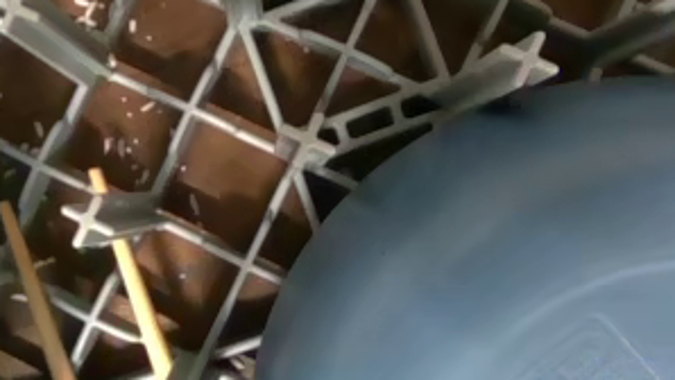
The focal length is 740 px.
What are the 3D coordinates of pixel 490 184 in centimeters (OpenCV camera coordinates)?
(3.3, -0.1, 16.9)

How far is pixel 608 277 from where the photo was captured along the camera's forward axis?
15.8cm

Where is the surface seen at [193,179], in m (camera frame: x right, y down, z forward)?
(-0.049, -0.004, 0.245)

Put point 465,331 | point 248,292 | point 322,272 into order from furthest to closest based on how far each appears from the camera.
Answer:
1. point 248,292
2. point 322,272
3. point 465,331

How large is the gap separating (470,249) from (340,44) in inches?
3.96

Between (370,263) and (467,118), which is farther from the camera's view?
(467,118)

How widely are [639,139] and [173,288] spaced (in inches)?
5.85

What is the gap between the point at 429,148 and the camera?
7.60 inches

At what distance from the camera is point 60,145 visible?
23.5cm

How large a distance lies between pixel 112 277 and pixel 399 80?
0.371ft

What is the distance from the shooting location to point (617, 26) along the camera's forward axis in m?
0.232

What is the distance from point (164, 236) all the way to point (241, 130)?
0.044 metres

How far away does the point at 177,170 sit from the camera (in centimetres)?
24.5

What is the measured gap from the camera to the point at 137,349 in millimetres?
239

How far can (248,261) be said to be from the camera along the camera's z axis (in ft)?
0.757

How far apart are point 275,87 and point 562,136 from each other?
10.3cm

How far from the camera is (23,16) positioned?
163 millimetres

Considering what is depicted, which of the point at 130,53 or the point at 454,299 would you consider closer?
the point at 454,299

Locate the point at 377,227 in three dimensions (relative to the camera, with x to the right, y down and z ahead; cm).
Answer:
(0.9, 0.9, 17.8)

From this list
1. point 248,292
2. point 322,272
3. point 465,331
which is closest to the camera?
point 465,331

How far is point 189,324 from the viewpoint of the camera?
0.247m

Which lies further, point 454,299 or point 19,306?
point 19,306
